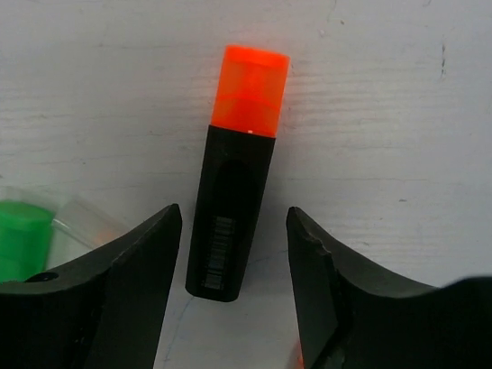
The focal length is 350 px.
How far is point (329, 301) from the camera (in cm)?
7.5
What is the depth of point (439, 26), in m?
0.146
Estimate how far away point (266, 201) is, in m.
0.156
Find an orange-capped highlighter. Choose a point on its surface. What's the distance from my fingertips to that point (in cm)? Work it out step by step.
Where the fingertips would meet: pixel (233, 216), depth ≈ 14.9 cm
Orange-capped highlighter: pixel (242, 128), depth ≈ 13.7 cm
Ahead = object depth − fingertip depth = 13.7 − 14.9 = -1.2 cm
Right of the fingertips ≈ 0.4 cm
Down from the fingertips ≈ -3.5 cm
Distance = √(ahead² + right² + down²) = √((-1.2)² + 0.4² + (-3.5)²) = 3.7 cm
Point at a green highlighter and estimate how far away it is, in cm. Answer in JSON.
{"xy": [16, 229], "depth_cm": 14.4}
